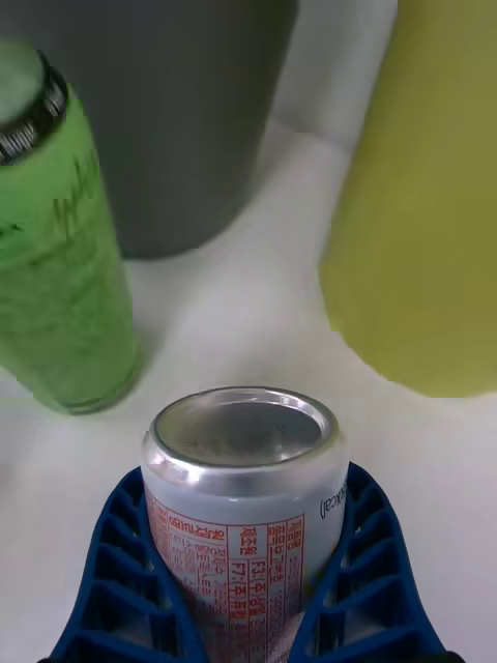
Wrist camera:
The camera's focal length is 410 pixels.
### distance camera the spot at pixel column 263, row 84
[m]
roughly 0.212 m

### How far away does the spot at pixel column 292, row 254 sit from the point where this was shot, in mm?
roughly 277 mm

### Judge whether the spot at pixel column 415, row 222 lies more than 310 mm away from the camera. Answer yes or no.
no

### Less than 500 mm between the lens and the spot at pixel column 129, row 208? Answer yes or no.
yes

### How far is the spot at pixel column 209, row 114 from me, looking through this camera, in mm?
roughly 193 mm

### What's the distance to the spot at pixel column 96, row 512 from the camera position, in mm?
roughly 195 mm

